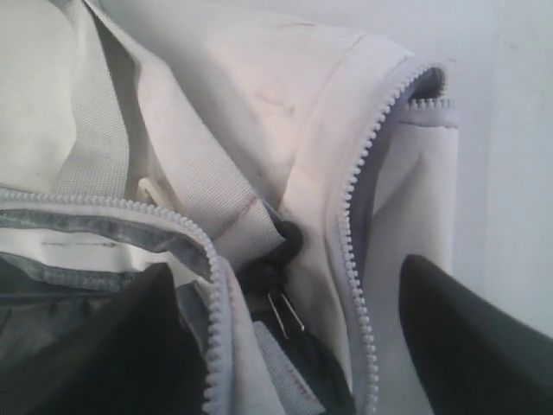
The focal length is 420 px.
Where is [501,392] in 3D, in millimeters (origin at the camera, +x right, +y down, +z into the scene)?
(36, 32, 69)

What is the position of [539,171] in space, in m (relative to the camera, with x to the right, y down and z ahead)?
(0.128, -0.009, 0.208)

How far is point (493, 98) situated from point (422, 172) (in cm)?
5.6

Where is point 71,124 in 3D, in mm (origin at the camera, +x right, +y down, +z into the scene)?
(-115, -37, 241)

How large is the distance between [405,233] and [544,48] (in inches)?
4.43

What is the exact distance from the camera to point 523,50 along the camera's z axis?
21.1cm

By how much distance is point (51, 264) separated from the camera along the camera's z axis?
209 mm

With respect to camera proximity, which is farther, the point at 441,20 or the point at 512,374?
the point at 441,20

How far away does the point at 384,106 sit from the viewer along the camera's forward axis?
0.155 meters

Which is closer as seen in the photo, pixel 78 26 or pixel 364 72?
pixel 364 72

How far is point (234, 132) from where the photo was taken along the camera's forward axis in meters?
0.200

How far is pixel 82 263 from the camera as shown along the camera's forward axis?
205mm

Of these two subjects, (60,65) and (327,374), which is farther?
(60,65)

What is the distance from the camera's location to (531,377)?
0.205 feet

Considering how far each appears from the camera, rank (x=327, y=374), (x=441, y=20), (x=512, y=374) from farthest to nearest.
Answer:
(x=441, y=20) → (x=327, y=374) → (x=512, y=374)

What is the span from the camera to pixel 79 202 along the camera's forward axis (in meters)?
0.181

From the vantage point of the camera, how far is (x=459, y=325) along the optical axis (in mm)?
84

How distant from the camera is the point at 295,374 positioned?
0.468 ft

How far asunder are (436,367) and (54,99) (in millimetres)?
240

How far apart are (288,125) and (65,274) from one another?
131mm

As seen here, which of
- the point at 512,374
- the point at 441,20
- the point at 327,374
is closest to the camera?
the point at 512,374

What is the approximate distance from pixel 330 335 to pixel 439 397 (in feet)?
0.244

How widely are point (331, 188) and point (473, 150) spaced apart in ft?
0.307
